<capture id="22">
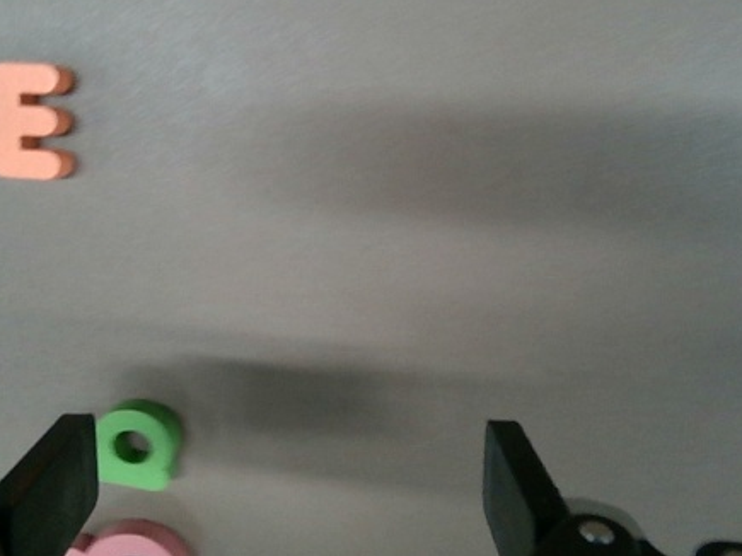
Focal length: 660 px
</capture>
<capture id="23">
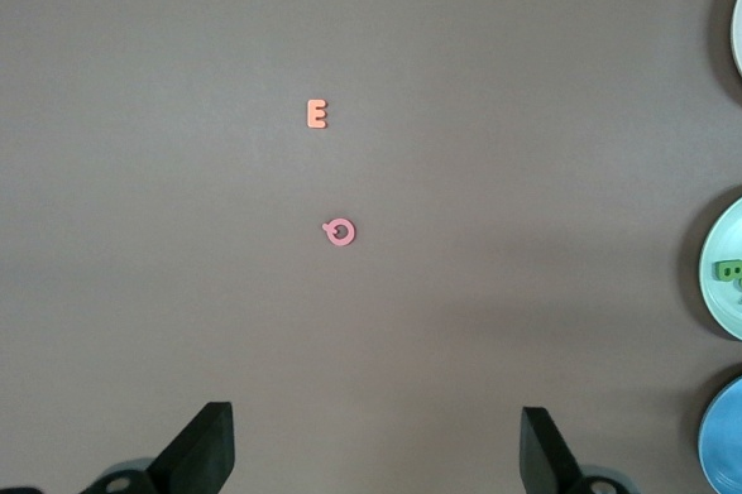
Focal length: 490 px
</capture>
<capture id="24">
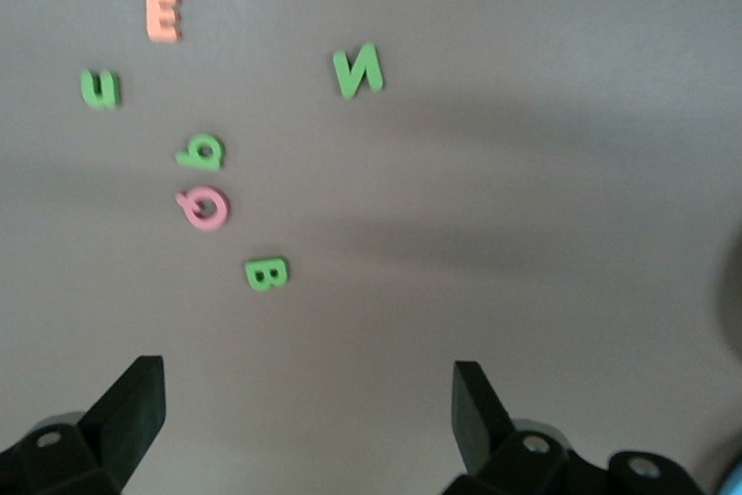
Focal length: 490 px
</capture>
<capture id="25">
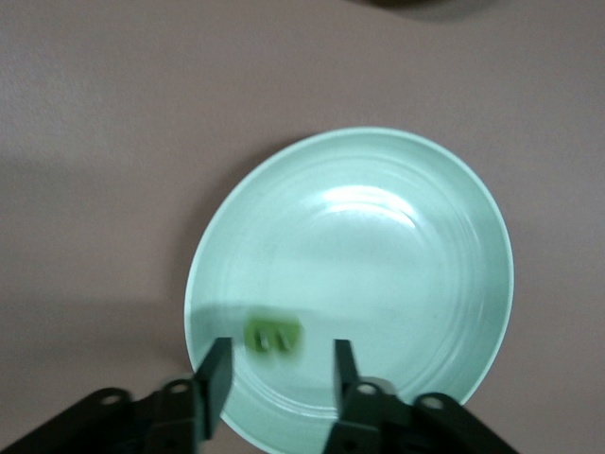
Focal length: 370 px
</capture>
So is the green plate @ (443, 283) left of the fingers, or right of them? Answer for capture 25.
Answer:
right
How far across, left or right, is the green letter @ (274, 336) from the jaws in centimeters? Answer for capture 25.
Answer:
left 0.8 centimetres
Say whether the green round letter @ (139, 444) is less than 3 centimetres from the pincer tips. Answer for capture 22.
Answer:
no
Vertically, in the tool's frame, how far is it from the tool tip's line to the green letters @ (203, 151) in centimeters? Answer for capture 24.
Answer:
up 7.9 centimetres
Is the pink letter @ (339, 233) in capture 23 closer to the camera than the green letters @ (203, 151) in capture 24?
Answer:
no
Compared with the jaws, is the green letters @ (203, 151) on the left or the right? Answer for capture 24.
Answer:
left
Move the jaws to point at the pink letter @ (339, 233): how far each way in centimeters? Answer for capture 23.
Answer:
left 7.3 centimetres / up 4.0 centimetres
